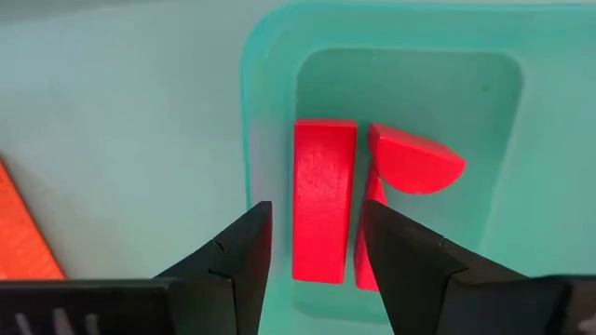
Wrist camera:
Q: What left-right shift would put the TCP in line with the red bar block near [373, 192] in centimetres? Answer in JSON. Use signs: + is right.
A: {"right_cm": 2.4}
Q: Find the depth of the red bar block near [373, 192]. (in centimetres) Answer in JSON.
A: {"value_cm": 13.6}
